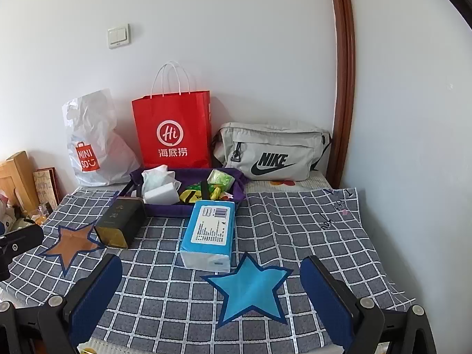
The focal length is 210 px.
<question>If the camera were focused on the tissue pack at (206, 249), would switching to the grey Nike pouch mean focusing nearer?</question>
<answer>No.</answer>
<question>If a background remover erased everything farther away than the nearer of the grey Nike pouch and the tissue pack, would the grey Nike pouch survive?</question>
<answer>No.</answer>
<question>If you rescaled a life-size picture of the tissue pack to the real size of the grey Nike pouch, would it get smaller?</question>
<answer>No.</answer>
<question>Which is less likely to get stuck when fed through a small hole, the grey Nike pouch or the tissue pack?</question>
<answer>The tissue pack.</answer>
